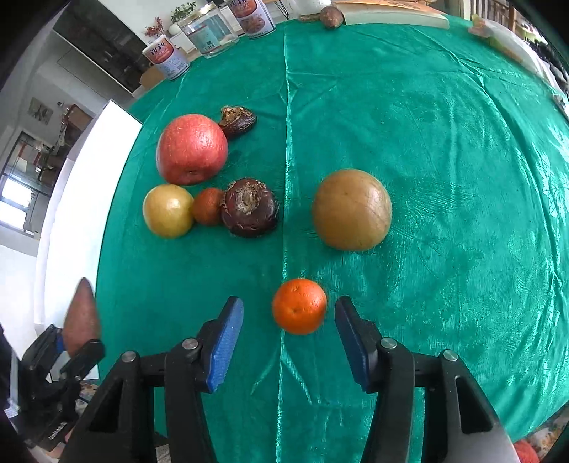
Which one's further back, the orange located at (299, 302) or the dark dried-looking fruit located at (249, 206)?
the dark dried-looking fruit
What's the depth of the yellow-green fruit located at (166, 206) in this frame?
6.1 inches
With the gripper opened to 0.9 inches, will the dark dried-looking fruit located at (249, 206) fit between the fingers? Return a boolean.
false
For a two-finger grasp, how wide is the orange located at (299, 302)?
1.2 inches
